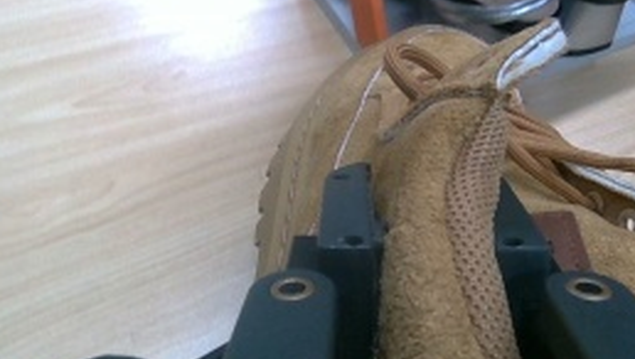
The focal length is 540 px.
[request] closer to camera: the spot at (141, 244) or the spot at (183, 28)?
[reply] the spot at (141, 244)
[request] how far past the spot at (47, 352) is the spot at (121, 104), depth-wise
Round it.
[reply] 8 cm
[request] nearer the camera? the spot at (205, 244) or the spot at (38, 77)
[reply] the spot at (205, 244)
